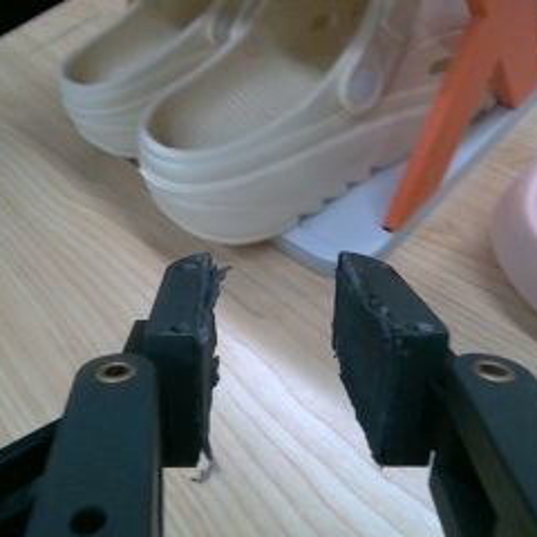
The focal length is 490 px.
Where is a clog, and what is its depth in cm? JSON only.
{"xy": [298, 112], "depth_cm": 20.6}
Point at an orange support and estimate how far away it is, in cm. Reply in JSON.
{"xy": [500, 61], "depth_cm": 21.5}
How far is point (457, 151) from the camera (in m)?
0.25
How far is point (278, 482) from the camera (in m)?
0.18
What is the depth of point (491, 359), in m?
0.08
